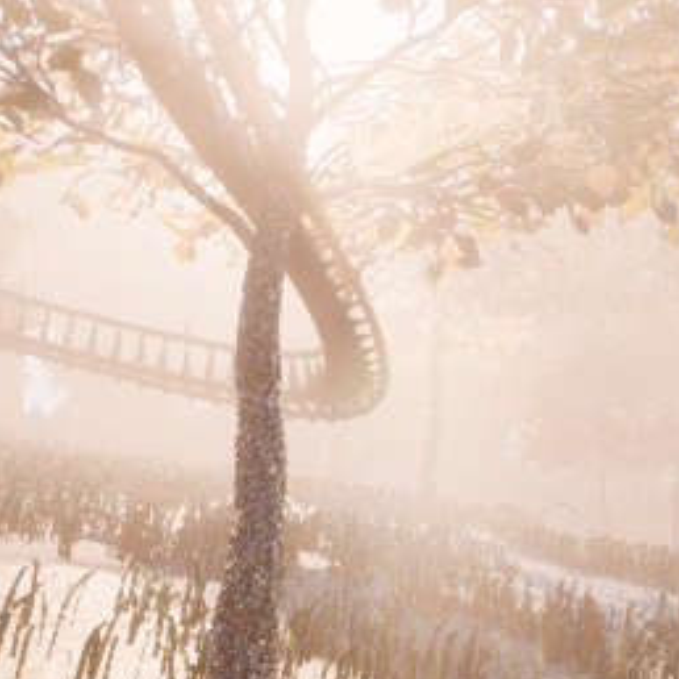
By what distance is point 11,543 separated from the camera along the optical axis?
59.1ft

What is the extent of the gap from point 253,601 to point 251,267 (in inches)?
166

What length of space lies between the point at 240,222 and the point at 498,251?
30298 mm

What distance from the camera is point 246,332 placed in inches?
444

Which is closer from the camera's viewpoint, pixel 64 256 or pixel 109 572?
pixel 109 572

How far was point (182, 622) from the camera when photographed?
14069mm

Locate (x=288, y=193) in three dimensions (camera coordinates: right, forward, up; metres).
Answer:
(-0.71, 11.82, 2.13)

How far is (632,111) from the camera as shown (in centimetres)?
1243

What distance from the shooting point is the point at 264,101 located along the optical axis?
1122cm

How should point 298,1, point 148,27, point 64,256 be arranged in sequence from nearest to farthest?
point 148,27, point 298,1, point 64,256

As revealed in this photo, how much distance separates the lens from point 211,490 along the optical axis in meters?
33.3

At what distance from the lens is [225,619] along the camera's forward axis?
10075 mm

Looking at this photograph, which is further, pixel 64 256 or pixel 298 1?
pixel 64 256

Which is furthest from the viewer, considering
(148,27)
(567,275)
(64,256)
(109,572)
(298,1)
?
(64,256)

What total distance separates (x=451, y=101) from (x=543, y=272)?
25.3 meters

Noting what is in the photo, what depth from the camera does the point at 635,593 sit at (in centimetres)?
2898

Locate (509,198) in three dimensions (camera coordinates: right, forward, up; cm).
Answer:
(308, 1482, 260)

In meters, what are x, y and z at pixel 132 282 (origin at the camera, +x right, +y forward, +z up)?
(-17.39, 72.26, 5.27)

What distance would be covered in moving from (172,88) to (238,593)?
6.04m

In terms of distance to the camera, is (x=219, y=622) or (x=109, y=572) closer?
(x=219, y=622)

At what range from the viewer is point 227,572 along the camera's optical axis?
1038cm

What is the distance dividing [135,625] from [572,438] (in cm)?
4199

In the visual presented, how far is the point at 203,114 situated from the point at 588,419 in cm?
4295
